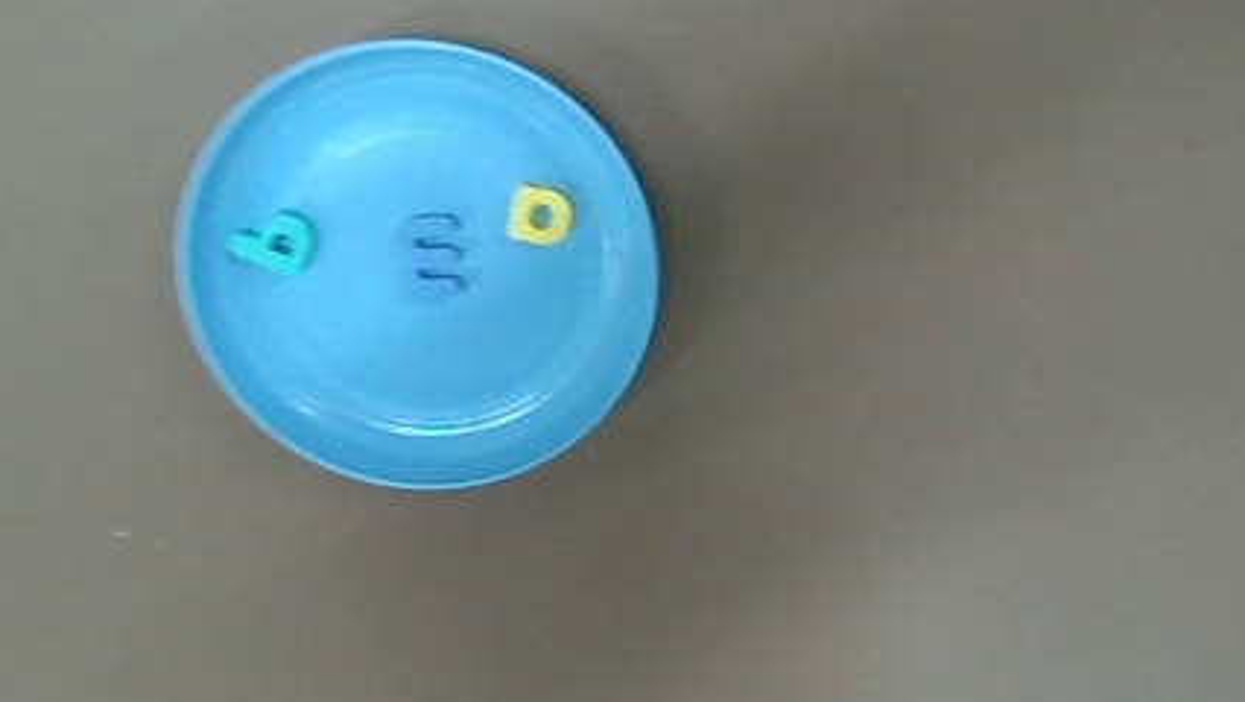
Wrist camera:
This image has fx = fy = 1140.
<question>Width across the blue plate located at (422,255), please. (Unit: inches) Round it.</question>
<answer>Approximately 8 inches.</answer>
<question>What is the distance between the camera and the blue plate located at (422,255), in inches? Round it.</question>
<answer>Approximately 19 inches.</answer>
